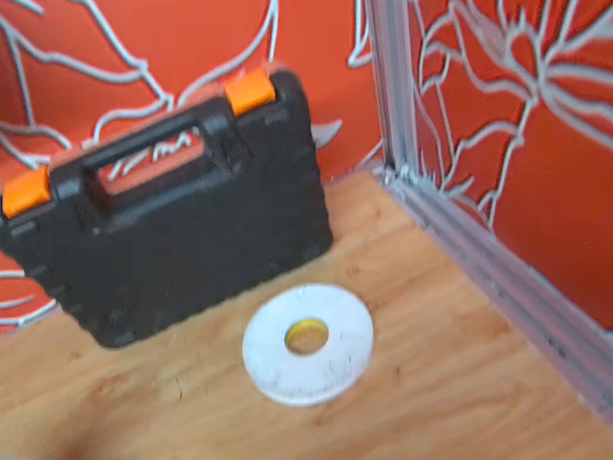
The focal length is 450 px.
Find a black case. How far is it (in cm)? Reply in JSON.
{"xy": [140, 255], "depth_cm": 39.6}
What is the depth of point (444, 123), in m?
0.51
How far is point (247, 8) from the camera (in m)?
0.47
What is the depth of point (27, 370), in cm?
50.0
